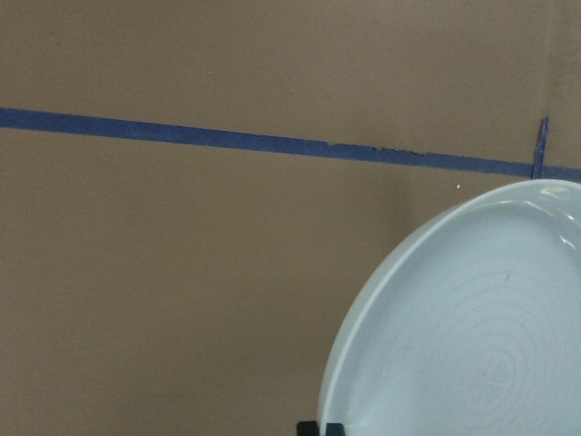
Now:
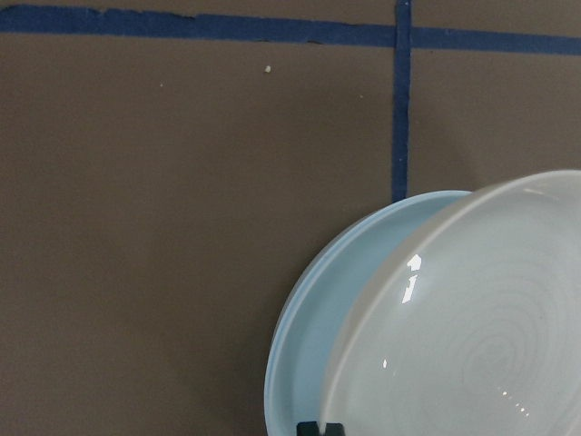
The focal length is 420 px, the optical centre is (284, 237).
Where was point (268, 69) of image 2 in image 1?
[458, 186]
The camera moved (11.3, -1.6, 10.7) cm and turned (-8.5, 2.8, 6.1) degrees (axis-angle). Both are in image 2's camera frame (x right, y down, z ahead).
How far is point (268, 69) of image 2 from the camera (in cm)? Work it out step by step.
Same point in image 1: (458, 186)
Lens distortion: small
With the camera's turn undone = (458, 186) rotated by (8.5, -2.8, -6.1) degrees = (430, 105)
Shift in x = 430 - 268 = 162 px
Pixels from centre = 430 - 284 = 146 px
Depth = (focal length * move right - pixels from centre * move ahead) / shift = (420 * 11.3 - 146 * 10.7) / 162 = (4746 - 1562.2) / 162 = 3183.8 / 162 = 19.7 cm
